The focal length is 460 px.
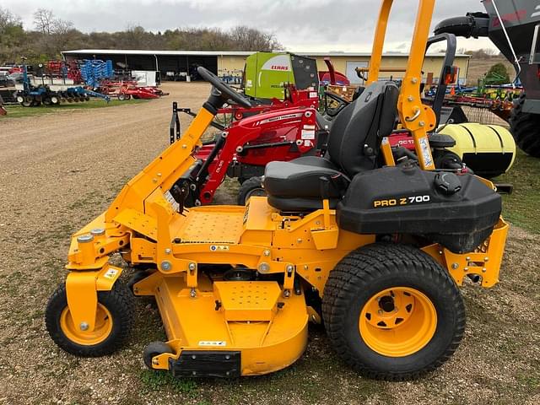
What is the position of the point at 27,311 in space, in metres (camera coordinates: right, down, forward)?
(-1.84, 0.83, 3.51)

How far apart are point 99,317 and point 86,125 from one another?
1348 cm

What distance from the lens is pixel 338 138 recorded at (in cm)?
312

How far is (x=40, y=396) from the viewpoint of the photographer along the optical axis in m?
2.62

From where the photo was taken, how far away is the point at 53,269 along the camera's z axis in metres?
4.23

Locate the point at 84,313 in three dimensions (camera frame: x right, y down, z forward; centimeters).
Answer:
(-112, 67, 281)

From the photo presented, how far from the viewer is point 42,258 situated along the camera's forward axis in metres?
4.46

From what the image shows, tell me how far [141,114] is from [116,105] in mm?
4987

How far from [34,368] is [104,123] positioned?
1398cm

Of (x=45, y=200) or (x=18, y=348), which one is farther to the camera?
(x=45, y=200)

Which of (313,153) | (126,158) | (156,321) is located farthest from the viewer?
(126,158)

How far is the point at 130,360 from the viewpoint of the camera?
9.57 ft

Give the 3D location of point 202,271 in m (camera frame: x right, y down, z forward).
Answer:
(-0.47, 0.48, 3.23)

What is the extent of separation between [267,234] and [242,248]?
0.18m

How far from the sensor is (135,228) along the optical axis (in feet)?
10.1

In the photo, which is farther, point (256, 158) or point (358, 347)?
point (256, 158)

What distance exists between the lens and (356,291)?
2.63 meters

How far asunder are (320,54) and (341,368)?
147 feet

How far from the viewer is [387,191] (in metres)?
2.61

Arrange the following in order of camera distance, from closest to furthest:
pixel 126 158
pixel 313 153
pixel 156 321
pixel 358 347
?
pixel 358 347 → pixel 156 321 → pixel 313 153 → pixel 126 158

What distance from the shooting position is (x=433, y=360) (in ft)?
8.93

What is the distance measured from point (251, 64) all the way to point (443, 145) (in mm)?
9442

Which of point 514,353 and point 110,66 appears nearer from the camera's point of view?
point 514,353
